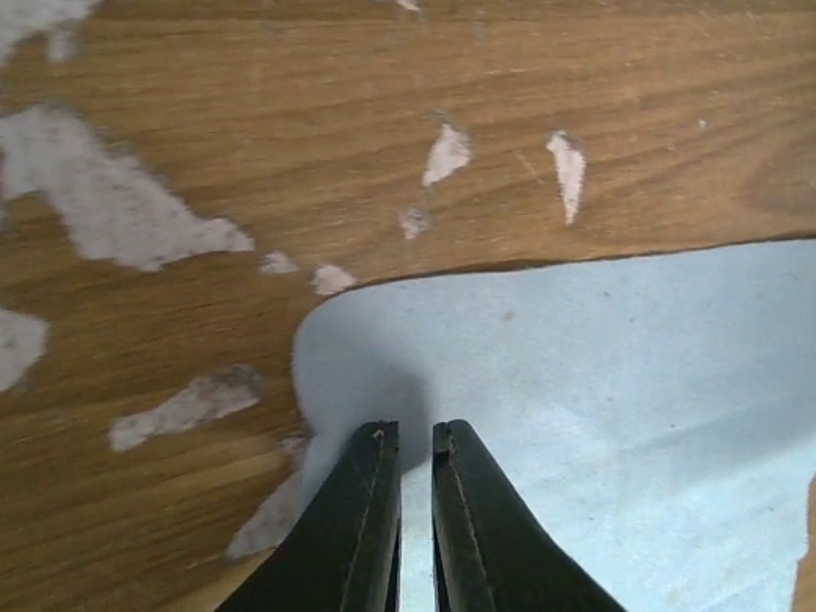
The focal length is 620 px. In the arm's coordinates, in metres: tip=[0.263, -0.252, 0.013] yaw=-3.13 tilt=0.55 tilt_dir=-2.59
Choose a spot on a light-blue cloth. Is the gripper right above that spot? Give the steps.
Light-blue cloth: at (642, 393)
Where the gripper would land: (404, 450)
Offset right in the image ≈ 0.052 m
Offset up in the image ≈ -0.001 m
Image right, in the arm's axes = (cos(yaw), sin(yaw)) = (cos(-3.13), sin(-3.13)) = (-1.000, -0.012)
Image up, in the arm's axes = (-sin(yaw), cos(yaw)) = (0.012, -1.000)
Move = offset right * image right + offset up * image up = 0.052 * (-1.000, -0.012) + (-0.001) * (0.012, -1.000) = (-0.052, 0.000) m
Target = tip + move = (0.263, -0.252) + (-0.052, 0.000) = (0.211, -0.252) m
Distance to move = sqrt((-0.052)^2 + 0.000^2) = 0.052 m
Lined up (within 0.02 m)? 0.052 >= 0.02, so no
